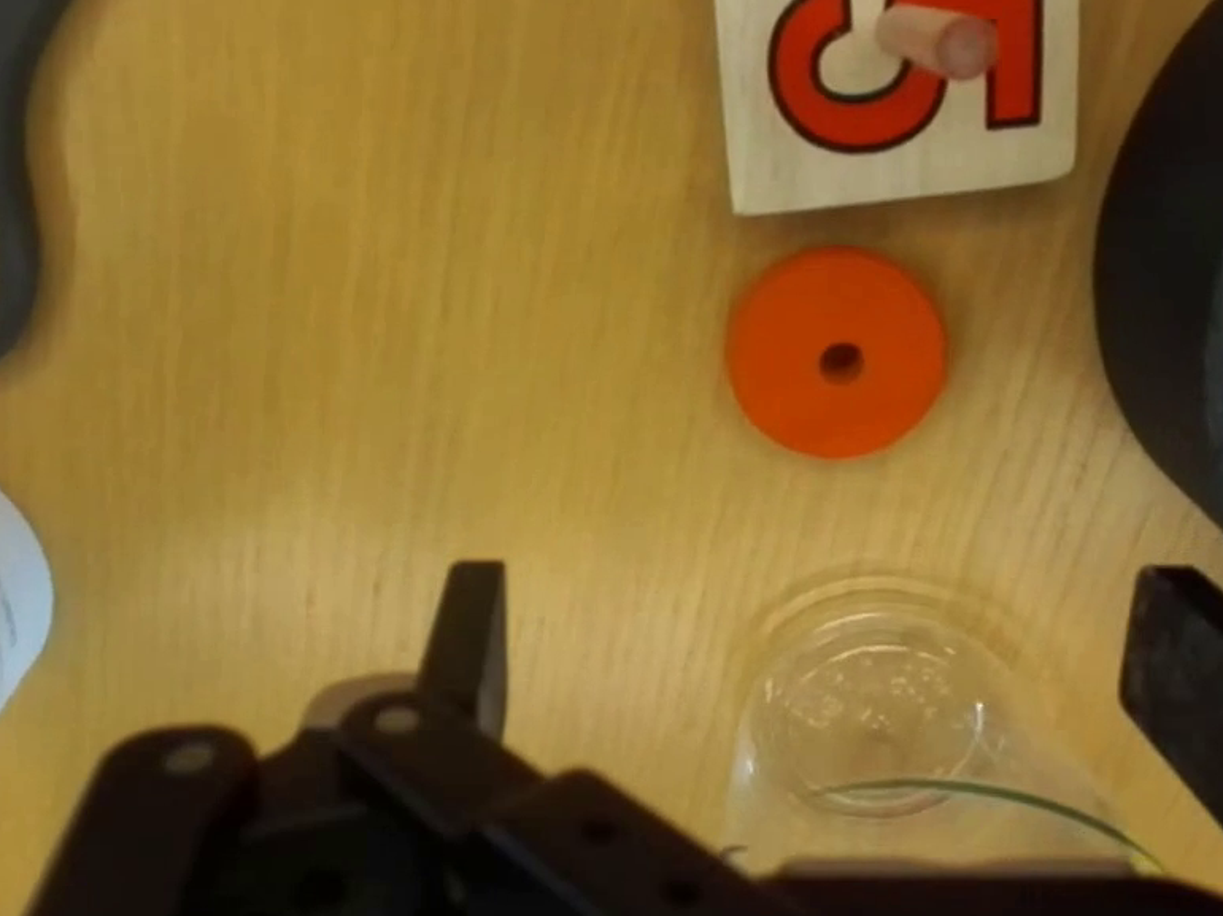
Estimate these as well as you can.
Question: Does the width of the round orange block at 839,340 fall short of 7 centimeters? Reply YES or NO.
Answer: YES

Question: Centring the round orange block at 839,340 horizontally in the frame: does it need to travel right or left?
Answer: left

